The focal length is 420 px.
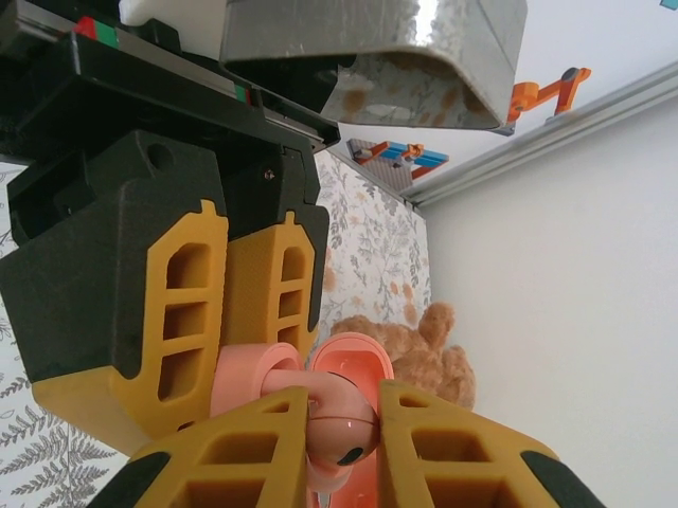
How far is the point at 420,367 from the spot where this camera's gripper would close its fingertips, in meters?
0.485

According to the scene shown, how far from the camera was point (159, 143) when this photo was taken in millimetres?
86

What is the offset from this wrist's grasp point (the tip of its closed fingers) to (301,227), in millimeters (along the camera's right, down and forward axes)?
(-12, -42, 30)

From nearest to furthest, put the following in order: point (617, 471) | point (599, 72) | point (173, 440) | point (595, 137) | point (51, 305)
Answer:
point (173, 440) < point (51, 305) < point (617, 471) < point (599, 72) < point (595, 137)

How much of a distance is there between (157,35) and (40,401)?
0.084 meters

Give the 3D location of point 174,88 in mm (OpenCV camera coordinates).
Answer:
(-35, -35, 88)

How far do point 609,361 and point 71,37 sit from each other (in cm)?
69.3

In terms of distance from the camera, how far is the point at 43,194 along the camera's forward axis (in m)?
0.103

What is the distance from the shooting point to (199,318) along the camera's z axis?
0.095 metres

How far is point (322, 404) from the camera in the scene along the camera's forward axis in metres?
0.087

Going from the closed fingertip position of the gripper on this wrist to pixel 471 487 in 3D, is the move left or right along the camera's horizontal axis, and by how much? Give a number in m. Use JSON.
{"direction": "right", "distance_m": 0.018}

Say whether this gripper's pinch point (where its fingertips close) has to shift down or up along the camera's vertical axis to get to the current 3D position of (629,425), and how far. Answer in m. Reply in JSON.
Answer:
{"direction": "down", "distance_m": 0.193}

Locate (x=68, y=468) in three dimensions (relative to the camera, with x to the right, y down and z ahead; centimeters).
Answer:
(-20.8, 16.5, 31.6)

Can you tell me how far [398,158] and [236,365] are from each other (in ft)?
2.533

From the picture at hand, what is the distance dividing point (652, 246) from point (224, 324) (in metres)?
0.682

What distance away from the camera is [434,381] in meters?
0.572

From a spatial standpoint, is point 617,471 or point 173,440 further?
point 617,471

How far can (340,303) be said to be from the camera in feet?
1.974

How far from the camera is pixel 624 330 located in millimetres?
585

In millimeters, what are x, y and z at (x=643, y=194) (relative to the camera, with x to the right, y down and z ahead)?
(465, -90, 634)

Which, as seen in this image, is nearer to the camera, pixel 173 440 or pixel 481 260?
pixel 173 440

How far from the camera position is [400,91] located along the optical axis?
7.6 centimetres

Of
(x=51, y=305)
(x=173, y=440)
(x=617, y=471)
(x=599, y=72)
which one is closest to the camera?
(x=173, y=440)

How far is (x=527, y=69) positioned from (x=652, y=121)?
231mm

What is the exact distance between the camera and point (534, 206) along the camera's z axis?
2.481ft

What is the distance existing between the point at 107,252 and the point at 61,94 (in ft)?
0.096
